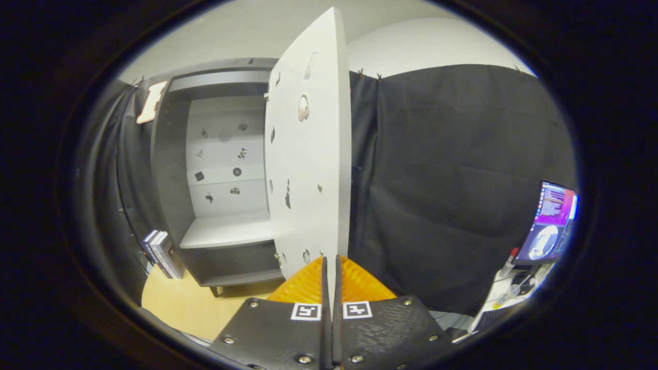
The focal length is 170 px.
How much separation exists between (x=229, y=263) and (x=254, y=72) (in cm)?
85.4

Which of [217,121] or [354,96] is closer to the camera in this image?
[217,121]

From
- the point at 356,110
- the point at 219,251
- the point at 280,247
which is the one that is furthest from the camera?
the point at 356,110

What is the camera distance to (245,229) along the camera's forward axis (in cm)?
53.6

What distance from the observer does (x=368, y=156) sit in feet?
3.11

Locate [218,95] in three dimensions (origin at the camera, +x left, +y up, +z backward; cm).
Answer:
(47.7, 44.8, -52.0)

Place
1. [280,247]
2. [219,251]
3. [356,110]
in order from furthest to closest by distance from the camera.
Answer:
[356,110] → [219,251] → [280,247]

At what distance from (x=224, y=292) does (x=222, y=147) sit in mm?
714

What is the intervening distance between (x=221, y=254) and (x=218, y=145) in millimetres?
553

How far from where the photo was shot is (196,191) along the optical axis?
1.902 ft

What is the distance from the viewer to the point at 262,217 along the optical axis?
64.2cm

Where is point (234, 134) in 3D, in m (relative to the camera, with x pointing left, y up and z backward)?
(0.413, 0.258, -0.636)

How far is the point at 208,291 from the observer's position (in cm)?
44.6

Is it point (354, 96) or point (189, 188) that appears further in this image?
point (354, 96)

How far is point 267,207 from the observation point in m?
0.76

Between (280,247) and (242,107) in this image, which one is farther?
(242,107)

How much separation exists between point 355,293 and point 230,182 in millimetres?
737

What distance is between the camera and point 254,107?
650 mm

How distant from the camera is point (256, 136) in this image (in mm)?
688

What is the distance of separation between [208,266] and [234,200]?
1.186 feet

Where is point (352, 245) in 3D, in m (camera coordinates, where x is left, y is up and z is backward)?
(-0.172, -0.500, -1.162)

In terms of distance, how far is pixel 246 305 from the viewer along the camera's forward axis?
0.06 metres

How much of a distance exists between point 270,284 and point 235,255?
0.21 m
